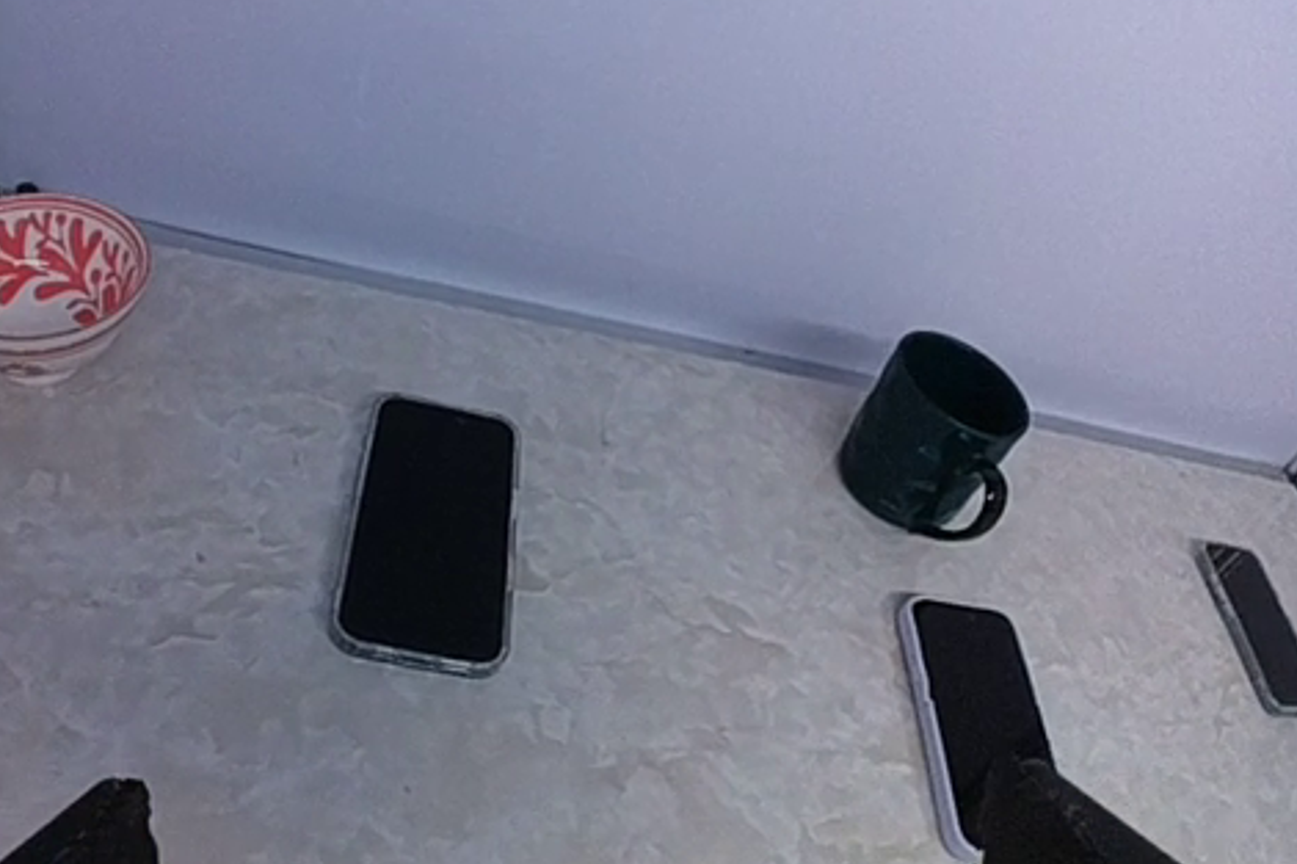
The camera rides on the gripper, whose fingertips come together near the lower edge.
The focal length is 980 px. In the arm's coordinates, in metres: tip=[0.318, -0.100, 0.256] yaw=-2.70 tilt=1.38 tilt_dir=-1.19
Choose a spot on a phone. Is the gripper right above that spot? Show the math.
Phone: at (423, 600)
Where the gripper would land: below the image
Gap right in the image ~ 0.012 m
Gap up in the image ~ 0.211 m
Image right, in the arm's axes = (cos(yaw), sin(yaw)) = (cos(-2.70), sin(-2.70)) = (-0.904, -0.427)
Image up, in the arm's axes = (-sin(yaw), cos(yaw)) = (0.427, -0.904)
Move = gap right * image right + gap up * image up = 0.012 * (-0.904, -0.427) + 0.211 * (0.427, -0.904) = (0.079, -0.196) m
Target = tip + move = (0.318, -0.100) + (0.079, -0.196) = (0.397, -0.296) m
Length of the move = sqrt(0.079**2 + (-0.196)**2) = 0.211 m
Lined up (within 0.02 m)? 0.211 >= 0.02, so no
